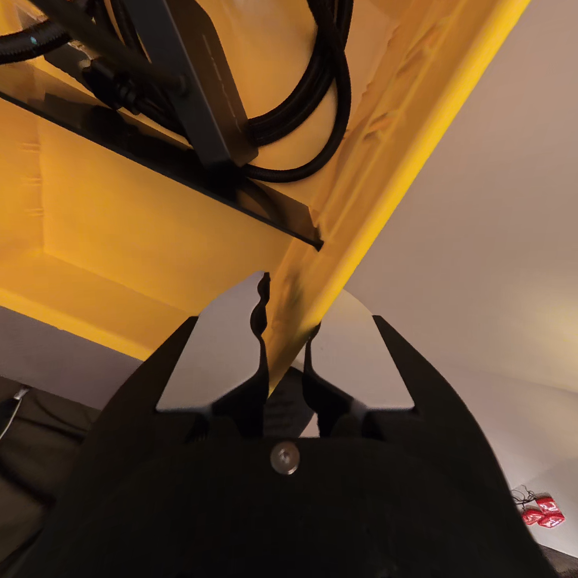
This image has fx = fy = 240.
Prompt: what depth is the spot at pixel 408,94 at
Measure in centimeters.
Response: around 8.4 cm

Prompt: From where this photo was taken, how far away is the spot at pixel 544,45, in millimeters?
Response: around 122 mm

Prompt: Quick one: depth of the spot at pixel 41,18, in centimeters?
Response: around 13.4 cm

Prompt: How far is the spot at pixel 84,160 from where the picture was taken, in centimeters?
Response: around 16.8 cm

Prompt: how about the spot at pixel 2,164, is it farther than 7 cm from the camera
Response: yes

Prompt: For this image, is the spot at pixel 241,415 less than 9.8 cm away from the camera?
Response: yes

